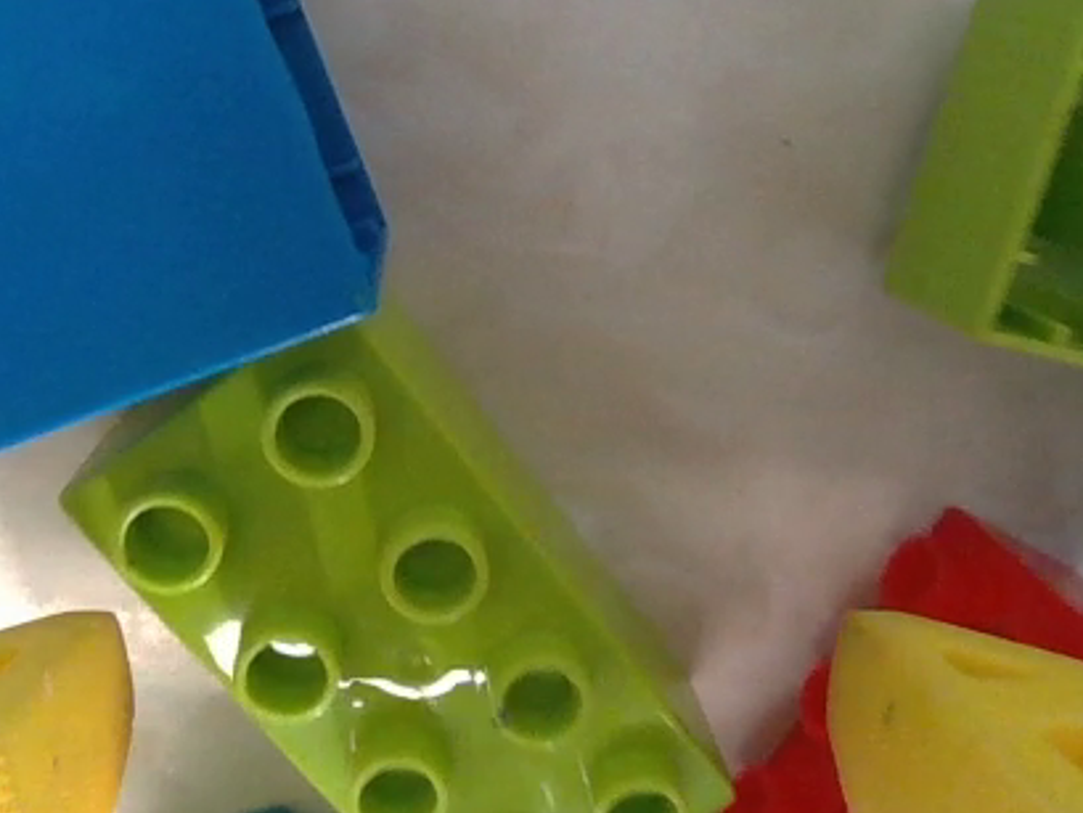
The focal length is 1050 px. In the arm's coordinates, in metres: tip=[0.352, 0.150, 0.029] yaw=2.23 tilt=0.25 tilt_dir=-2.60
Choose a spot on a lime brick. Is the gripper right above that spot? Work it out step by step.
Lime brick: pixel (398, 621)
Spot straight below the gripper: (484, 664)
Offset right in the image: about -0.008 m
Offset up in the image: about 0.005 m
Image right, in the arm's axes = (cos(yaw), sin(yaw)) = (cos(2.23), sin(2.23)) = (-0.612, 0.790)
Image up, in the arm's axes = (-sin(yaw), cos(yaw)) = (-0.790, -0.612)
Move = offset right * image right + offset up * image up = -0.008 * (-0.612, 0.790) + 0.005 * (-0.790, -0.612) = (0.001, -0.009) m
Target = tip + move = (0.352, 0.150) + (0.001, -0.009) = (0.353, 0.141) m
Length of the move = sqrt(0.001^2 + (-0.009)^2) = 0.009 m
Lined up (within 0.02 m)? 0.009 < 0.02, so yes
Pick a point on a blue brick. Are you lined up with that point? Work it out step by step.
Blue brick: pixel (27, 170)
Spot straight below the gripper: (484, 664)
Offset right in the image: about -0.031 m
Offset up in the image: about 0.046 m
Image right, in the arm's axes = (cos(yaw), sin(yaw)) = (cos(2.23), sin(2.23)) = (-0.612, 0.790)
Image up, in the arm's axes = (-sin(yaw), cos(yaw)) = (-0.790, -0.612)
Move = offset right * image right + offset up * image up = -0.031 * (-0.612, 0.790) + 0.046 * (-0.790, -0.612) = (-0.017, -0.053) m
Target = tip + move = (0.352, 0.150) + (-0.017, -0.053) = (0.335, 0.097) m
Length of the move = sqrt((-0.017)^2 + (-0.053)^2) = 0.056 m
Lined up (within 0.02 m)? 0.056 >= 0.02, so no
